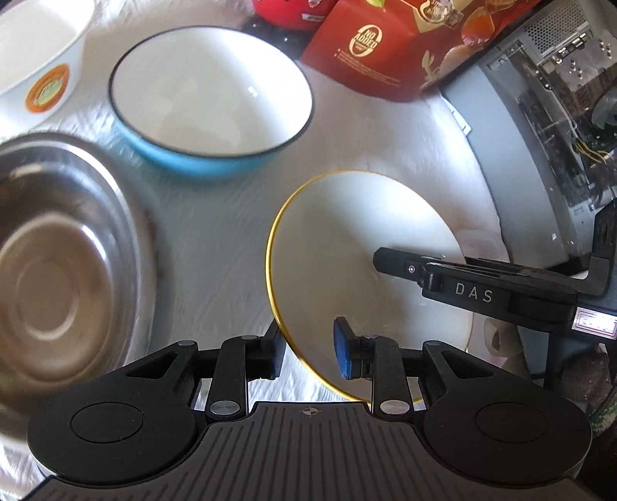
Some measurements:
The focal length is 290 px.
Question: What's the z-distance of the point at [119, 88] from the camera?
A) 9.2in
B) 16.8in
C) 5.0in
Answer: C) 5.0in

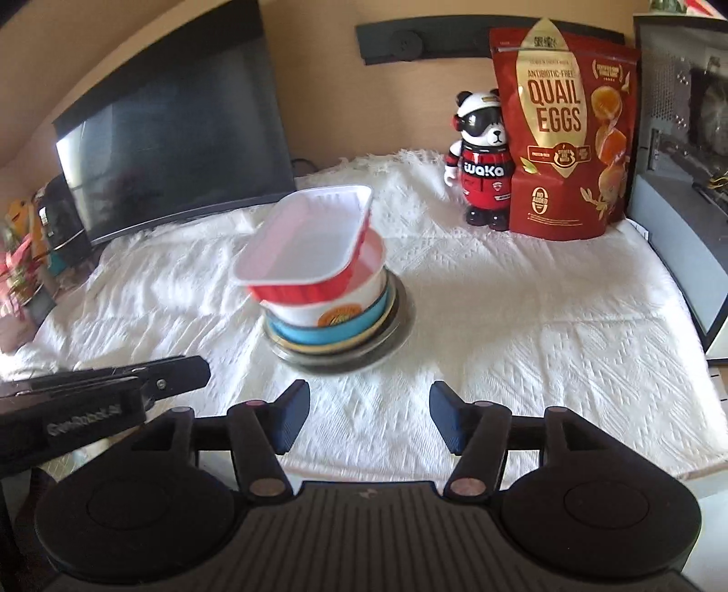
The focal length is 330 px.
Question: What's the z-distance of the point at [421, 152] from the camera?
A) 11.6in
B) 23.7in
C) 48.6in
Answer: B) 23.7in

